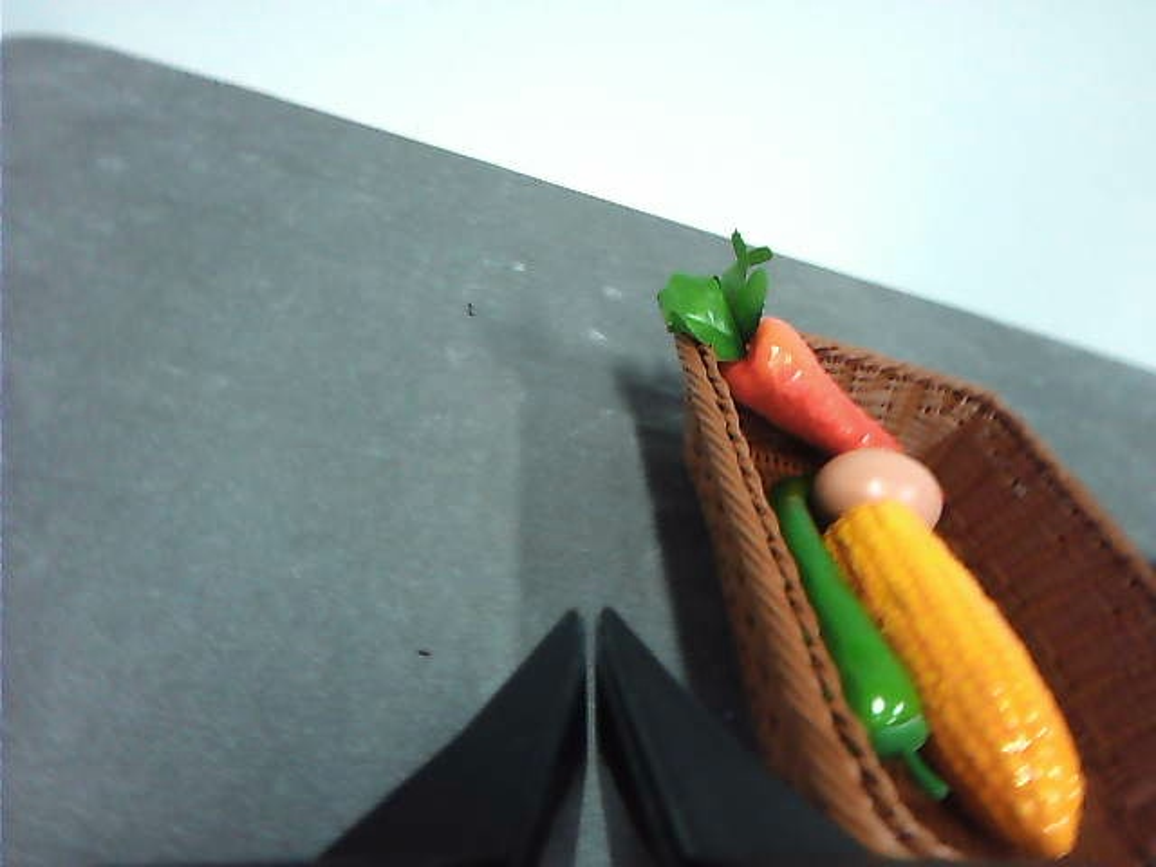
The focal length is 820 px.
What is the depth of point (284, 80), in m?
0.684
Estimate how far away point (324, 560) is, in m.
0.295
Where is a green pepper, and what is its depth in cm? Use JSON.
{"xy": [880, 694], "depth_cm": 26.9}
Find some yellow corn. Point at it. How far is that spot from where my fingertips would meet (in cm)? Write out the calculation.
Where the fingertips would meet: pixel (598, 631), depth ≈ 12.3 cm
Yellow corn: pixel (1001, 739), depth ≈ 25.9 cm
Forward = object depth - fingertip depth = 25.9 - 12.3 = 13.6 cm
Right of the fingertips ≈ 12.8 cm
Down from the fingertips ≈ 6.6 cm
Total distance = sqrt(forward^2 + right^2 + down^2) = sqrt(13.6^2 + 12.8^2 + 6.6^2) = 19.8 cm
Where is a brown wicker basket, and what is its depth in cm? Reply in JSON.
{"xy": [1066, 577], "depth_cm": 37.3}
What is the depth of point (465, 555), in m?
0.319
